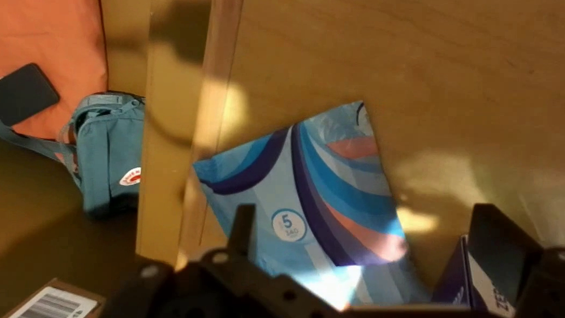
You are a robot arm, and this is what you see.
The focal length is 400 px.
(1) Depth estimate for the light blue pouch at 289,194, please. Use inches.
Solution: 9.3
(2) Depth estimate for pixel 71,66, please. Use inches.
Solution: 23.5
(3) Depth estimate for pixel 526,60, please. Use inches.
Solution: 7.1
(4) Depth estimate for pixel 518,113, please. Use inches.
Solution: 7.4
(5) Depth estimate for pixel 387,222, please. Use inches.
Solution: 8.8
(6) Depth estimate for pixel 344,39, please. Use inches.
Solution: 8.0
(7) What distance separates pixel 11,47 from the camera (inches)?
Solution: 23.2
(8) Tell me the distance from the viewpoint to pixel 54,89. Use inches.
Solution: 24.3
